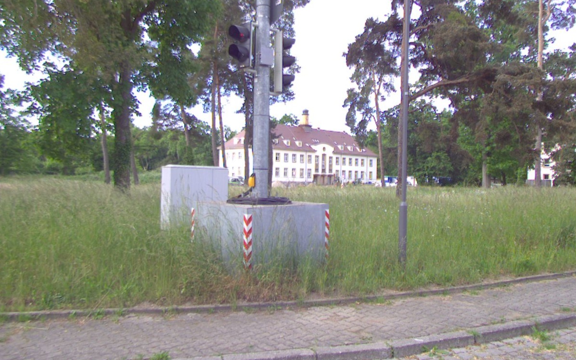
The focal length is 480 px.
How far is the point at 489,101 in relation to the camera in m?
20.2

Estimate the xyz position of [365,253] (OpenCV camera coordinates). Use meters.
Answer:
(1.10, 1.00, 6.75)

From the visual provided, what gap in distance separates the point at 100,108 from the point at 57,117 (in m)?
2.89

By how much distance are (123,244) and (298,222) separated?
223 cm

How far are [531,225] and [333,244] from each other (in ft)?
14.3

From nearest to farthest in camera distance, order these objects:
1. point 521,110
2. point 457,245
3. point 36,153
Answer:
point 457,245, point 36,153, point 521,110

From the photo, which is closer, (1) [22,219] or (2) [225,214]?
(2) [225,214]

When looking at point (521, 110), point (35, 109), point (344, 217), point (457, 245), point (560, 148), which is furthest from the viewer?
point (560, 148)

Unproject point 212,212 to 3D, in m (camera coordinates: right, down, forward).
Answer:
(-0.86, 0.35, 5.48)

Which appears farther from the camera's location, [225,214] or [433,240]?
[433,240]

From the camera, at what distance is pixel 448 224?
8.07 m

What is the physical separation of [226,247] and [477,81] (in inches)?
650

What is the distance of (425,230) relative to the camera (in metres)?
8.54

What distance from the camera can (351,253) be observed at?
6813 mm

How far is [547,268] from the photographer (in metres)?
7.58

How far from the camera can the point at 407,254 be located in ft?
22.0

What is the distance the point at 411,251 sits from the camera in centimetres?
697

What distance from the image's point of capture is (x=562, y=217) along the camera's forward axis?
8897mm

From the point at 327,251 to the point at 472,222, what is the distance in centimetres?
363

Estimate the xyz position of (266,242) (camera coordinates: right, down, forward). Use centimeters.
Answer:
(-25, 73, 578)

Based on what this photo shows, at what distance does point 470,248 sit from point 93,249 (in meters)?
5.61

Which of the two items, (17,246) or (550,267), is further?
(550,267)

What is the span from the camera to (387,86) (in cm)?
7402
